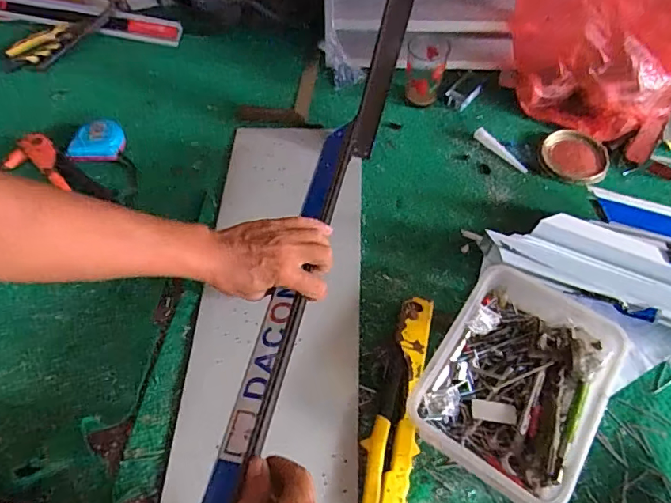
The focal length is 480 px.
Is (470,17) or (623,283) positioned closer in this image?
(623,283)

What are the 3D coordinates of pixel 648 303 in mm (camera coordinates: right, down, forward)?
(357, 59, 548)

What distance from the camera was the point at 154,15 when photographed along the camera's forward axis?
85.8 centimetres

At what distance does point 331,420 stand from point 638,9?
0.687 m

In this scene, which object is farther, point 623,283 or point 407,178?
point 407,178

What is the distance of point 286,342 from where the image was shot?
1.583 feet

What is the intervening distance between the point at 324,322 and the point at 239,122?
1.223 feet

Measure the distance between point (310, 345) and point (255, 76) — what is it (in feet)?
1.620

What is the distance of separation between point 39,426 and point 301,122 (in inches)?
21.23

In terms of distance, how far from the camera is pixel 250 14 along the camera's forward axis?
2.780 feet

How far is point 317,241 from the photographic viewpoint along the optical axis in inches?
19.91

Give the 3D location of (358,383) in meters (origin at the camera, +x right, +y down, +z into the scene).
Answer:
(0.026, 0.153, 0.554)

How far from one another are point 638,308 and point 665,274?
48 millimetres

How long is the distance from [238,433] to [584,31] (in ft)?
2.319

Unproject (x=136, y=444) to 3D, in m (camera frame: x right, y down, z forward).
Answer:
(-0.216, 0.209, 0.522)

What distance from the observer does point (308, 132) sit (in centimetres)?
74.6

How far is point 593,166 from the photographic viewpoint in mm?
715

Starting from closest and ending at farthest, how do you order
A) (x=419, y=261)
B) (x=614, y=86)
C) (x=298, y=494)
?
1. (x=298, y=494)
2. (x=419, y=261)
3. (x=614, y=86)

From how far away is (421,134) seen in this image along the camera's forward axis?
29.90 inches

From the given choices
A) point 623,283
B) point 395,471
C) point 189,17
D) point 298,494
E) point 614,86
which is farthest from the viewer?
point 189,17

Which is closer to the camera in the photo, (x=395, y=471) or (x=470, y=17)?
(x=395, y=471)

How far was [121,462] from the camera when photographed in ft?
1.677

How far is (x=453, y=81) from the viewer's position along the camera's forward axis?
0.796 m
